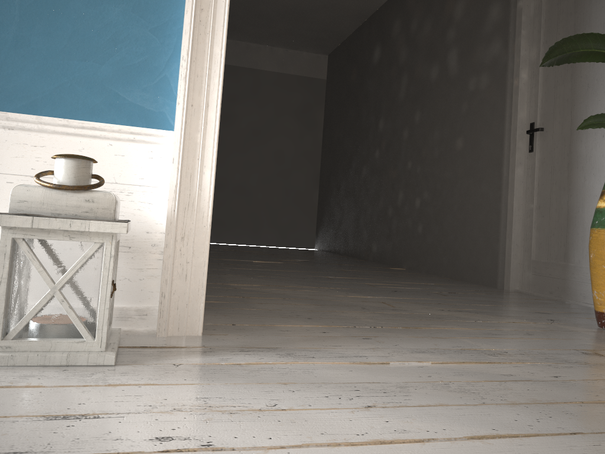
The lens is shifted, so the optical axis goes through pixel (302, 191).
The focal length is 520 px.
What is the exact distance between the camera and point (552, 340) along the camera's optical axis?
187 cm

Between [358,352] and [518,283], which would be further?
[518,283]

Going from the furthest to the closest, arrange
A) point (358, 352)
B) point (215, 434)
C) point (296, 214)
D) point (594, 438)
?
point (296, 214) > point (358, 352) > point (594, 438) > point (215, 434)

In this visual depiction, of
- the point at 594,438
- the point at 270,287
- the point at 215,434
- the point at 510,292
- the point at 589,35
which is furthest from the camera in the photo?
the point at 510,292

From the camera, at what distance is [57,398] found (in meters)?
0.95

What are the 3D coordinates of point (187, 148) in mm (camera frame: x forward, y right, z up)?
(1545, -340, 126)

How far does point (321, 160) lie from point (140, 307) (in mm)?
6556

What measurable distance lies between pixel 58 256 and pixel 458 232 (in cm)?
352

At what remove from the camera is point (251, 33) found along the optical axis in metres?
7.40

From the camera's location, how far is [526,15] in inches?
148

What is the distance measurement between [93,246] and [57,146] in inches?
17.3

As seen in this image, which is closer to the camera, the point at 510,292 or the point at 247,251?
the point at 510,292

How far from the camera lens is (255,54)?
7.82 m

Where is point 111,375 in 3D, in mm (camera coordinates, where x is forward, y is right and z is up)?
(1103, -402, -389)

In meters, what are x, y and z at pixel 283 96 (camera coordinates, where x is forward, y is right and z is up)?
(7.90, -0.29, 1.43)

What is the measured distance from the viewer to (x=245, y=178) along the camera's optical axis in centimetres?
769

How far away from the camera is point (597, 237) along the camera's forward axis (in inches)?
86.8

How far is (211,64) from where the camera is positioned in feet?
5.19

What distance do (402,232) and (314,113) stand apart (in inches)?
133

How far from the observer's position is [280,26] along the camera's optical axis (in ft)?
23.2

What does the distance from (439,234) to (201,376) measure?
11.9ft

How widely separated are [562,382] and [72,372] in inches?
45.7

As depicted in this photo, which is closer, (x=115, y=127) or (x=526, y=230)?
(x=115, y=127)
